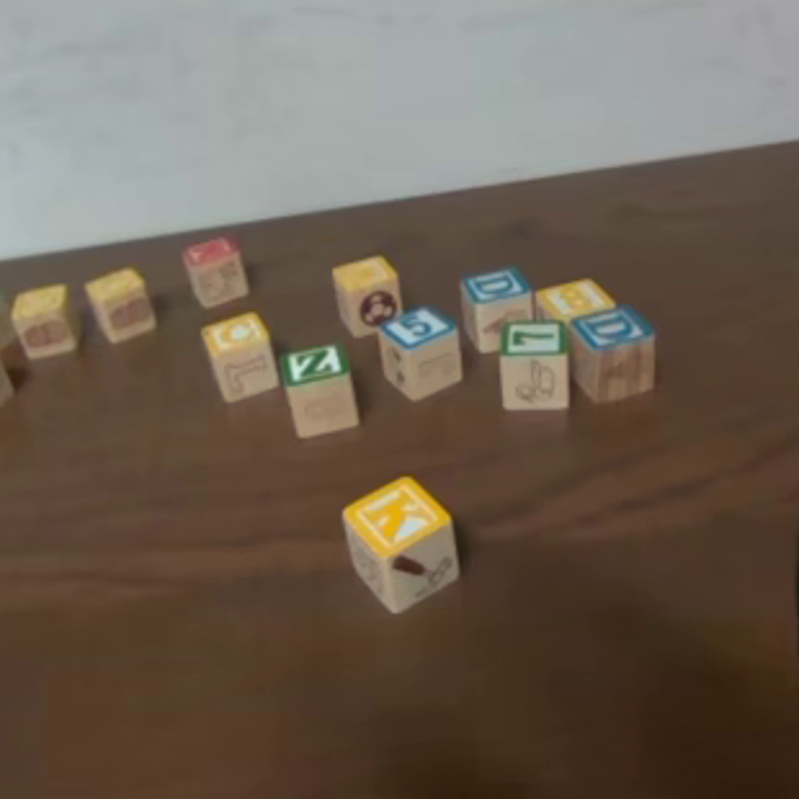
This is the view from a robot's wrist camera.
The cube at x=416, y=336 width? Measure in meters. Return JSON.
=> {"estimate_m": 0.04}
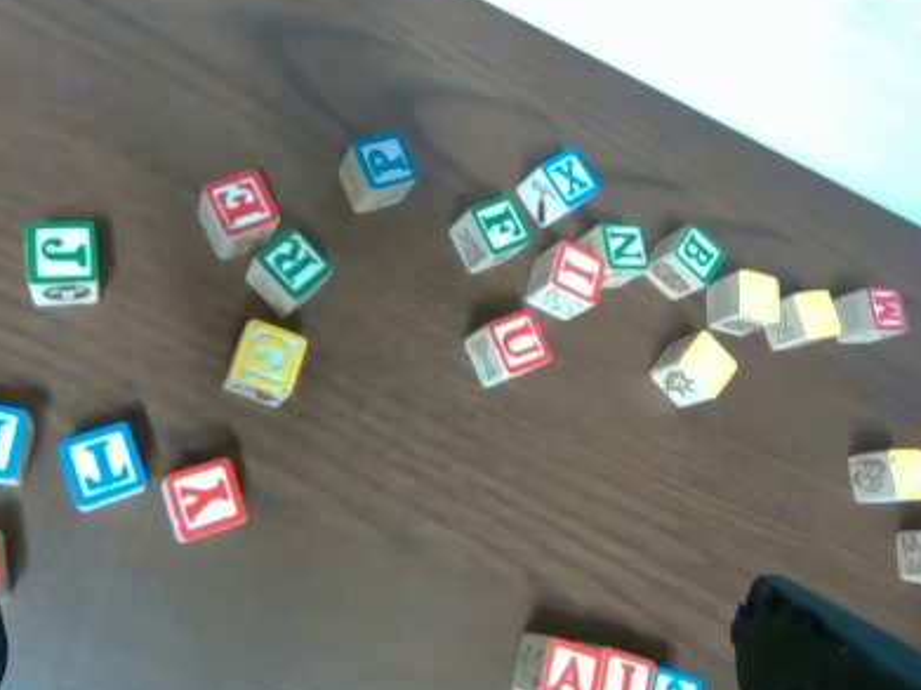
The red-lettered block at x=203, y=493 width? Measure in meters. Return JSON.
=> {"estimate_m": 0.03}
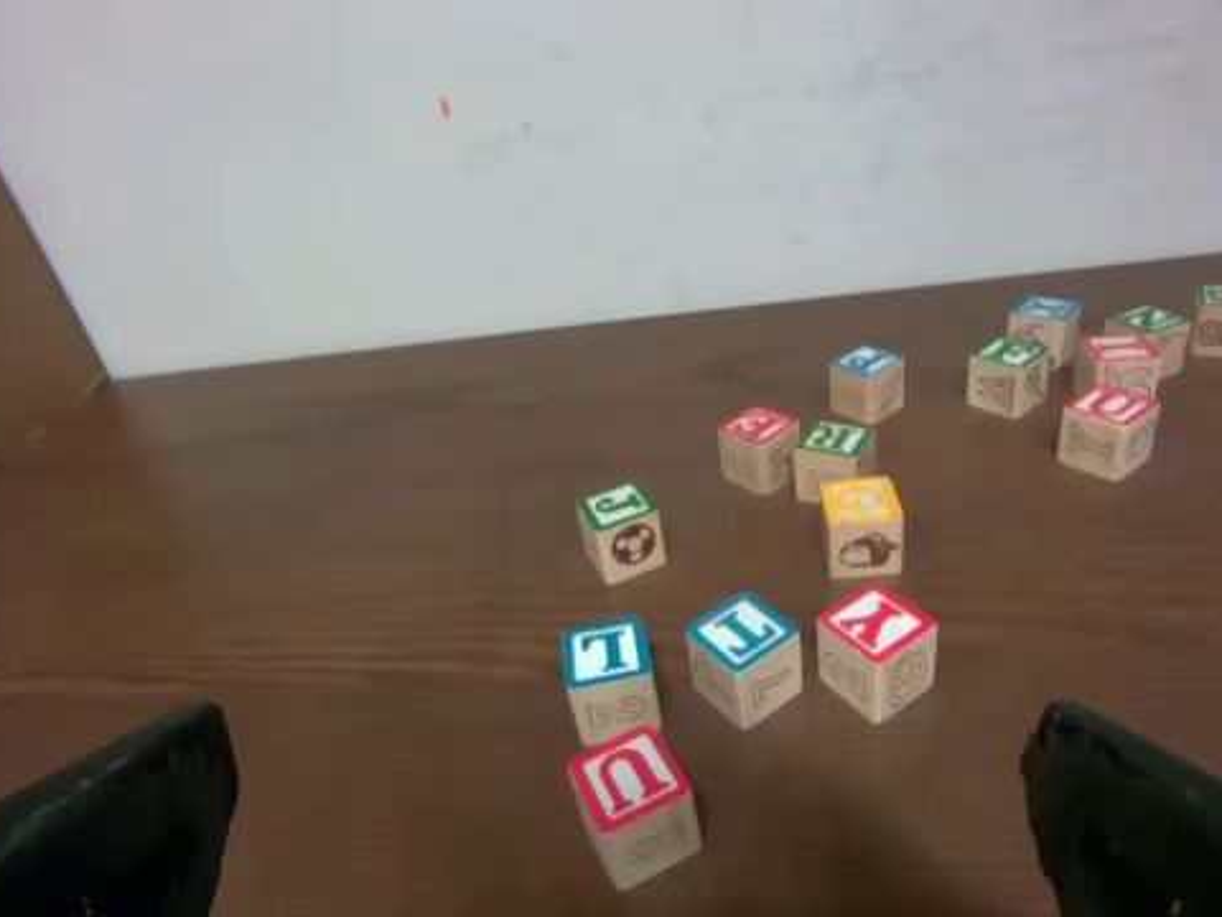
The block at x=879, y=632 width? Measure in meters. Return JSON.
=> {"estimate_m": 0.04}
